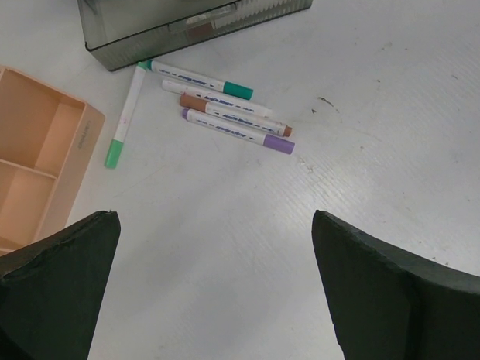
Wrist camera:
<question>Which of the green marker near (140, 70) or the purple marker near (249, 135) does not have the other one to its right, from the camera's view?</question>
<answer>The purple marker</answer>
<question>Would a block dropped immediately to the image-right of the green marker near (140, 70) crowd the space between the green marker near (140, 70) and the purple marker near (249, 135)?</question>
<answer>Yes</answer>
